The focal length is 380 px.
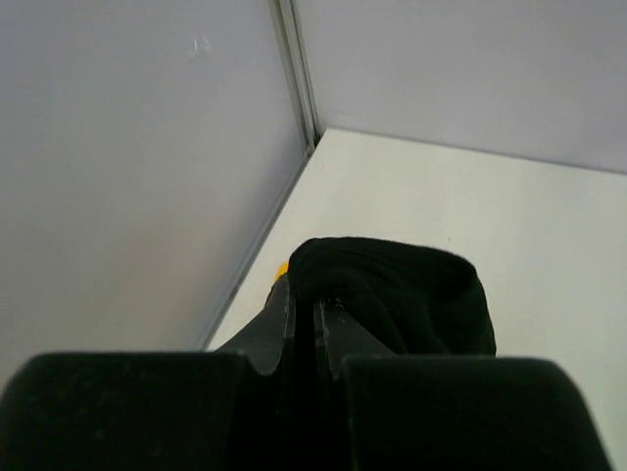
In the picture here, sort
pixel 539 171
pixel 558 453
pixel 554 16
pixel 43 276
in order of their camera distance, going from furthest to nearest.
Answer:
pixel 539 171, pixel 554 16, pixel 43 276, pixel 558 453

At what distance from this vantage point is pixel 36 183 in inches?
11.65

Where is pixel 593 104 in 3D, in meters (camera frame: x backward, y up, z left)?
(-0.500, 0.178, -0.368)

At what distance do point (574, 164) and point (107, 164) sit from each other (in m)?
0.64

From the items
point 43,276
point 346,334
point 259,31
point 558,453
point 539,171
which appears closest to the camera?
point 558,453

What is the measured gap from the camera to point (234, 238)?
1.937ft

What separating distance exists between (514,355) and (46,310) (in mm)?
492

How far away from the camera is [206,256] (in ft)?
1.75

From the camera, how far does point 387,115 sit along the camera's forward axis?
0.65 meters

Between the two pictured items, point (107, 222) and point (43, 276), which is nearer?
point (43, 276)

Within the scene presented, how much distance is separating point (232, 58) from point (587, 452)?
52.8 centimetres

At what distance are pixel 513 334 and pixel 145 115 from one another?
484mm

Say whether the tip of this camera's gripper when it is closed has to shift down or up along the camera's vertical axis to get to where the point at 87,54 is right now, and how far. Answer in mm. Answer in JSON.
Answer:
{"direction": "up", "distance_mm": 170}

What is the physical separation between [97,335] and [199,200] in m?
0.19

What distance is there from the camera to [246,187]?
1.923 feet

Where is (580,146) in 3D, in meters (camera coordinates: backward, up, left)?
(-0.555, 0.136, -0.391)

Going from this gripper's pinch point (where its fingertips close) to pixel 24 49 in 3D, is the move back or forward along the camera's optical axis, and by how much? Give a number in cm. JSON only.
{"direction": "forward", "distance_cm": 11.7}

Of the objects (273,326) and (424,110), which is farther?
(424,110)

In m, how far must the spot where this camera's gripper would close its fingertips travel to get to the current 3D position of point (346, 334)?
0.06

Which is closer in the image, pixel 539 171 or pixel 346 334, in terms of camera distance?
pixel 346 334

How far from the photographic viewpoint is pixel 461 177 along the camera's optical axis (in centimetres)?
61.2

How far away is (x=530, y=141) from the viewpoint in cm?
58.1

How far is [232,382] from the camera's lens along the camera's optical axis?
0.107 ft

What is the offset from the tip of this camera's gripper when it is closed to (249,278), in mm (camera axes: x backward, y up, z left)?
(-417, -39, 95)

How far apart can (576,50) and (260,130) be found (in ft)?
1.39

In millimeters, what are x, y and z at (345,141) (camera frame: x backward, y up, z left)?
(-697, 177, -55)

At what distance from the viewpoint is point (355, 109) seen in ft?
2.17
